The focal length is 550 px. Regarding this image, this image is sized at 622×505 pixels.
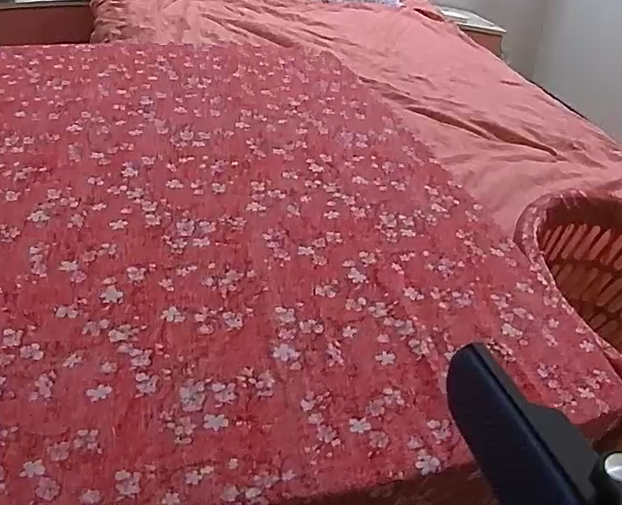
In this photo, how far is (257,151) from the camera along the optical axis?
447 millimetres

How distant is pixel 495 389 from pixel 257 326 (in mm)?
201

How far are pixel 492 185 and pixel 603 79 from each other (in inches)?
91.66

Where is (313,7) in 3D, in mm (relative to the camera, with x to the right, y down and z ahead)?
(30, -958, 2035)

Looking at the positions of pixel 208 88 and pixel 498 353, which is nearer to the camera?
pixel 498 353

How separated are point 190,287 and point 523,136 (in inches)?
47.75

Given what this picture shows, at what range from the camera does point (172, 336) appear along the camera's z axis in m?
0.271

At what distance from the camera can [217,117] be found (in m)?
0.489

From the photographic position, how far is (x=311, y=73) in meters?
0.630

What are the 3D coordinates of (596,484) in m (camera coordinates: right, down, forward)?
(0.047, 0.037, 0.075)

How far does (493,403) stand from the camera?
0.100 meters

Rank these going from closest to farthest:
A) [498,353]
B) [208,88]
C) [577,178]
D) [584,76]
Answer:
[498,353] < [208,88] < [577,178] < [584,76]

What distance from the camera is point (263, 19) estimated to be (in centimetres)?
179.3

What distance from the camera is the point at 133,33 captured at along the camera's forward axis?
1462mm

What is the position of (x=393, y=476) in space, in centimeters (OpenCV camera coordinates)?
(3.9, 9.9, 23.1)

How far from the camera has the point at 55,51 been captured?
573 millimetres

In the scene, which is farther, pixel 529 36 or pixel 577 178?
pixel 529 36

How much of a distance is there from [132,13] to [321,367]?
1.637 metres

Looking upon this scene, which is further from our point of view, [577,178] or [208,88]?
[577,178]

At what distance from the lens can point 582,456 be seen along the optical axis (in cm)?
8.1

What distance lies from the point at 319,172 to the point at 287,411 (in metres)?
0.231

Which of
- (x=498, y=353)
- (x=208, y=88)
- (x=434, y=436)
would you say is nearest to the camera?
(x=434, y=436)

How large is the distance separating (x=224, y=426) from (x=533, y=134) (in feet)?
4.296
